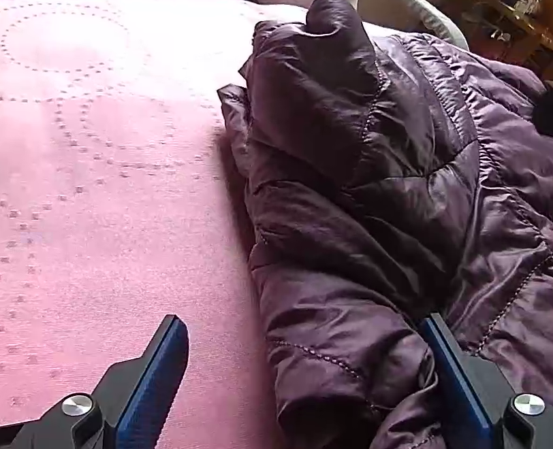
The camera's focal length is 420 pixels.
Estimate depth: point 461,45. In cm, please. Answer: 80.1 cm
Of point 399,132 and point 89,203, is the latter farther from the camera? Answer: yes
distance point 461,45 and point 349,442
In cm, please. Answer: 91.3 cm
